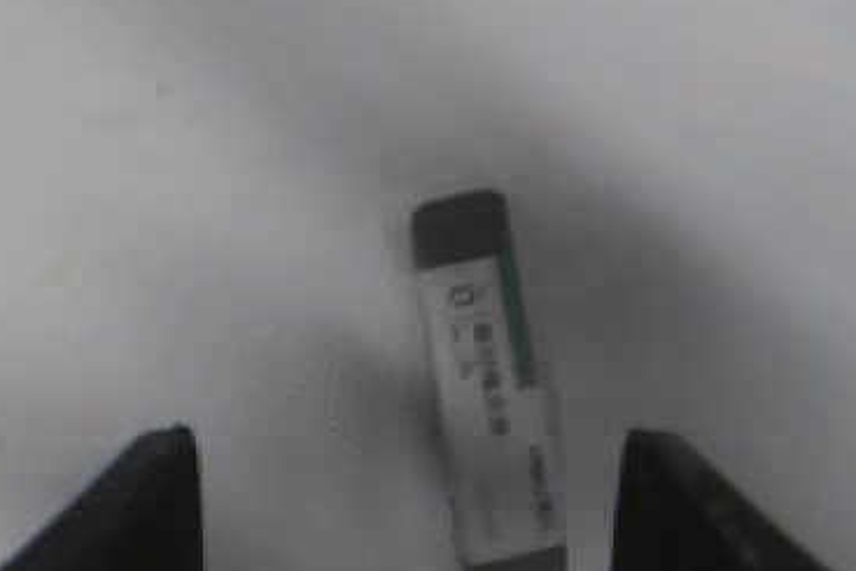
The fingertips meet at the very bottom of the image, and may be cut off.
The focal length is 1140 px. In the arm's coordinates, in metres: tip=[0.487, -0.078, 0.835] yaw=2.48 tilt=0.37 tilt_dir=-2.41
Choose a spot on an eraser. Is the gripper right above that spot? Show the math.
Eraser: pixel (490, 402)
Spot straight below the gripper: (370, 426)
Offset right in the picture ≈ 0.018 m
Offset up in the picture ≈ 0.006 m
Picture right, in the arm's axes = (cos(yaw), sin(yaw)) = (cos(2.48), sin(2.48)) = (-0.789, 0.614)
Picture up, in the arm's axes = (-sin(yaw), cos(yaw)) = (-0.614, -0.789)
Move = offset right × picture right + offset up × picture up = 0.018 × (-0.789, 0.614) + 0.006 × (-0.614, -0.789) = (-0.018, 0.006) m
Goal = tip + move = (0.487, -0.078) + (-0.018, 0.006) = (0.469, -0.072) m
Length of the move = √((-0.018)² + 0.006²) = 0.019 m
Lined up (within 0.02 m)? 0.019 < 0.02, so yes
